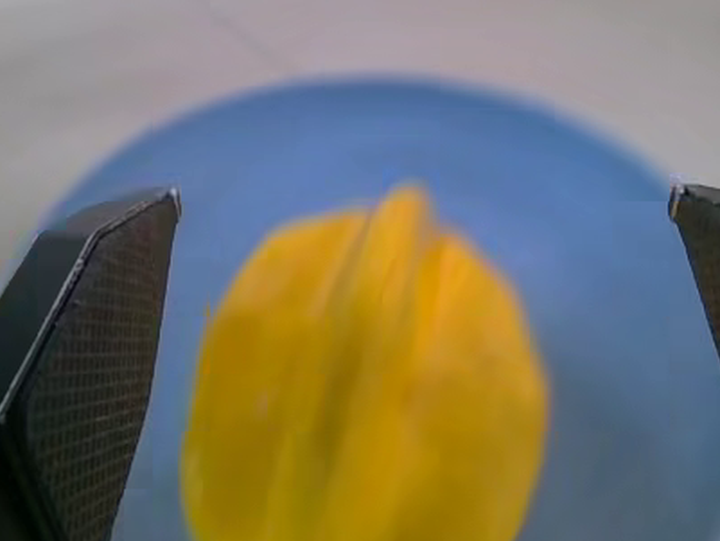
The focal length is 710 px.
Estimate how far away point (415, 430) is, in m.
0.131
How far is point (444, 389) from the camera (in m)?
0.139
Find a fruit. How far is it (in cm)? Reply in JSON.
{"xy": [363, 452], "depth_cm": 12.5}
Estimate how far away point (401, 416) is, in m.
0.131
